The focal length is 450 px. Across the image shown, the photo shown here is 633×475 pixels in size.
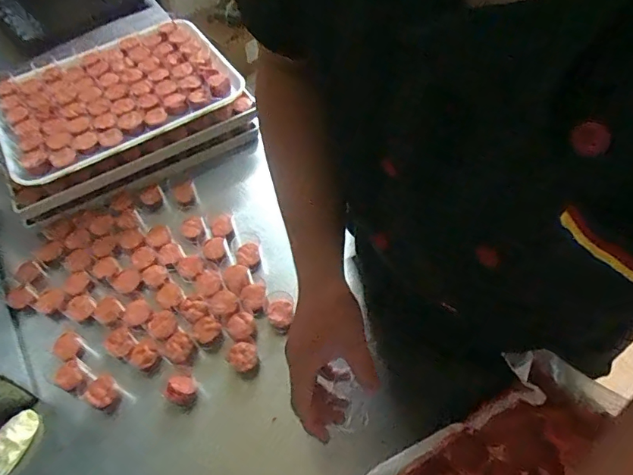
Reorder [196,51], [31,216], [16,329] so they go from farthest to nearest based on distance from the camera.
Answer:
[196,51]
[31,216]
[16,329]

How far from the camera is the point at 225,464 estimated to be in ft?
1.952

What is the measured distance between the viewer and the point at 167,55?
33.74 inches

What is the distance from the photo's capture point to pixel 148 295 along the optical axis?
690 mm

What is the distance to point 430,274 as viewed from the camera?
42.8cm

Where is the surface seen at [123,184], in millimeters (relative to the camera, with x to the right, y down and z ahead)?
(-342, -94, 785)

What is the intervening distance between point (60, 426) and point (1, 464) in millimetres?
73

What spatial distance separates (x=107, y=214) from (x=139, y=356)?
26.9 centimetres

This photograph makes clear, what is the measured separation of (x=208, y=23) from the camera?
6.662 feet

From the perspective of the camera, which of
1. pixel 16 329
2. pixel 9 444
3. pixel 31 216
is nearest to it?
pixel 9 444

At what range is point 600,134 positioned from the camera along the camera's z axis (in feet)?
0.731

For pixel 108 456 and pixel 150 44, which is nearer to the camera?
pixel 108 456

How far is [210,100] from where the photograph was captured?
0.785m

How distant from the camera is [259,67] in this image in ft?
1.585

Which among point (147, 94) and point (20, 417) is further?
point (147, 94)

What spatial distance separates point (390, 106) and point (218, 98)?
0.435 m

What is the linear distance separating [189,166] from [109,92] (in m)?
0.190

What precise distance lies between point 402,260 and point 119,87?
0.643 metres

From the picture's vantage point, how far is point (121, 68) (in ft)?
2.758

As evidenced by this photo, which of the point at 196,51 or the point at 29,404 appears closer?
the point at 29,404

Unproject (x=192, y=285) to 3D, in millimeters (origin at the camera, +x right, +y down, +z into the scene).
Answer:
(-196, 74, 706)

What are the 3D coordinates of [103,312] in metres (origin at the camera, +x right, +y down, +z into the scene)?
(-0.317, 0.111, 0.665)

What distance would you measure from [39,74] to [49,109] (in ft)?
0.404
